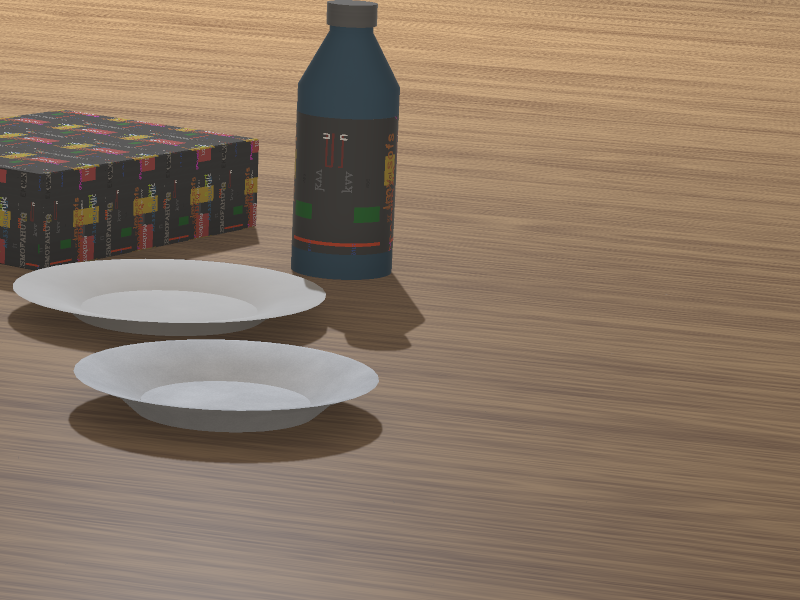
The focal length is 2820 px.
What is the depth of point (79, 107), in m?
2.320
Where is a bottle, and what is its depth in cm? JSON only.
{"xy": [346, 152], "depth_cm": 165.4}
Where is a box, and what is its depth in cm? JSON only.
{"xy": [116, 186], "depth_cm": 169.9}
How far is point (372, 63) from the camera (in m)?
1.656
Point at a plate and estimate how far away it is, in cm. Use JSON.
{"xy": [169, 295], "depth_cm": 158.3}
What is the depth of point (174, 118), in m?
2.283
